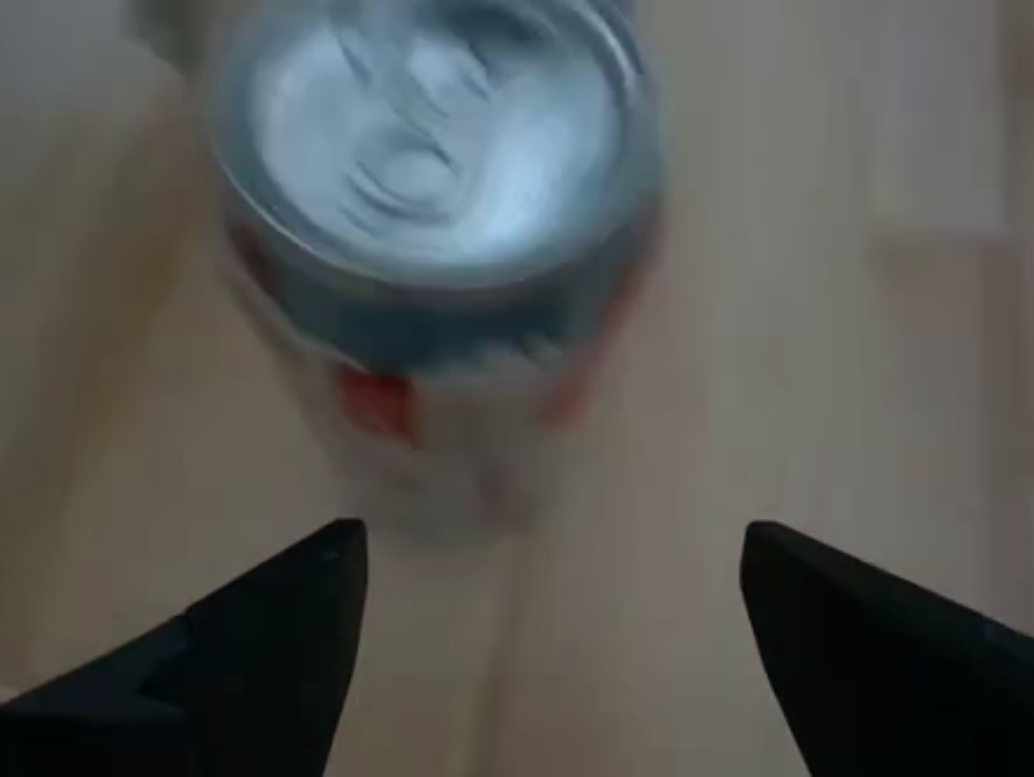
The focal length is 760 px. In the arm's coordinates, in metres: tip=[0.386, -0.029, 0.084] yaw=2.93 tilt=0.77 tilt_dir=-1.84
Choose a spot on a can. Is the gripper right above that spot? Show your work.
Can: at (436, 129)
Going straight down, the gripper lands at: (516, 644)
Error right in the image ~ -0.019 m
Error up in the image ~ 0.061 m
Image right, in the arm's axes = (cos(yaw), sin(yaw)) = (cos(2.93), sin(2.93)) = (-0.978, 0.210)
Image up, in the arm's axes = (-sin(yaw), cos(yaw)) = (-0.210, -0.978)
Move = error right * image right + error up * image up = -0.019 * (-0.978, 0.210) + 0.061 * (-0.210, -0.978) = (0.006, -0.064) m
Target = tip + move = (0.386, -0.029) + (0.006, -0.064) = (0.392, -0.093) m
Distance to move = sqrt(0.006**2 + (-0.064)**2) = 0.064 m
Lined up (within 0.02 m)? 0.064 >= 0.02, so no
